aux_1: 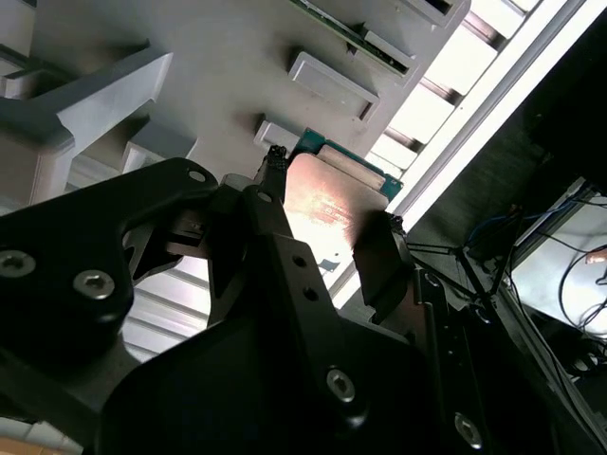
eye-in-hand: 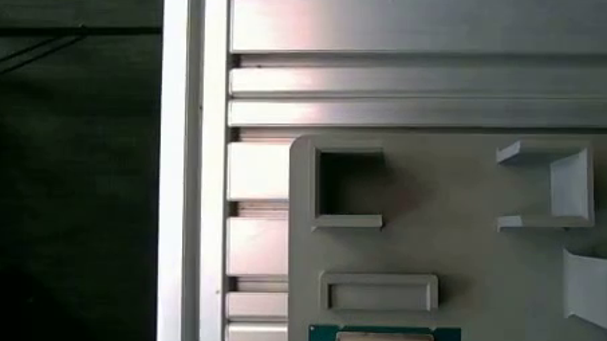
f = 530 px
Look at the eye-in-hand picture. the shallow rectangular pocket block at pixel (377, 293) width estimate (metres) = 0.02
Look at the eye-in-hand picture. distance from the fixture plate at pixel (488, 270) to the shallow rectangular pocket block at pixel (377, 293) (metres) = 0.06
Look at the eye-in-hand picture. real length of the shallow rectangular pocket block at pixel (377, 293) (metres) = 0.06
